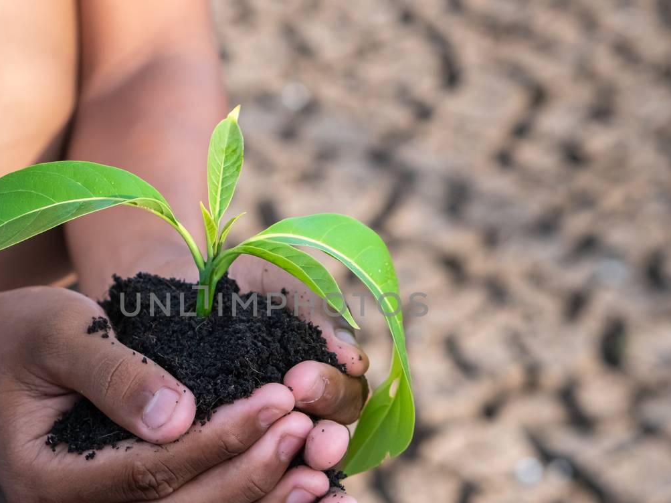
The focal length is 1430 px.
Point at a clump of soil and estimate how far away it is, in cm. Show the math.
Location: (194, 348)
Edges: (52, 425), (314, 325)
Size in pixels = √((314 - 52)² + (425 - 325)²) = 280 px
Physical size ≈ 10.0 cm
Distance = focal length × physical size / size in pixels = 1430 × 10.0 / 280 = 51.1 cm
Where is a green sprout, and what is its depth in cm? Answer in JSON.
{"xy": [274, 244], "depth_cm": 50.0}
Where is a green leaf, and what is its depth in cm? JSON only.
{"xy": [32, 210], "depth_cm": 46.0}
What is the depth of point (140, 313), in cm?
52.6
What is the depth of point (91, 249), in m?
0.607
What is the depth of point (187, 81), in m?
0.633
